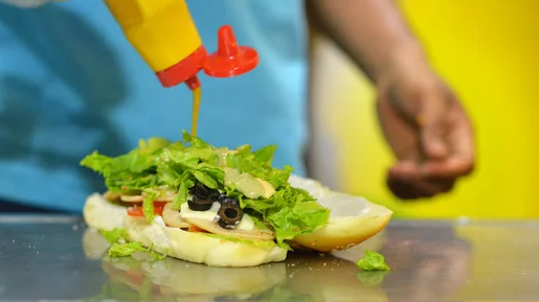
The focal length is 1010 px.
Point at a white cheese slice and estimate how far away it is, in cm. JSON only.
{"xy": [214, 214], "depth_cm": 75.5}
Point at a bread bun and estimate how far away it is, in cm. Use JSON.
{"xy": [241, 255], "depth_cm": 73.8}
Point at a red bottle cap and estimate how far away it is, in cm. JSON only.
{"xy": [229, 56], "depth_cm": 79.3}
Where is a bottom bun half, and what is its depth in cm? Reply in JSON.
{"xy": [178, 237], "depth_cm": 75.4}
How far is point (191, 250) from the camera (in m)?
0.749
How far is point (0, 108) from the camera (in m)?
1.018
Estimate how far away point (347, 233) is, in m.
0.771
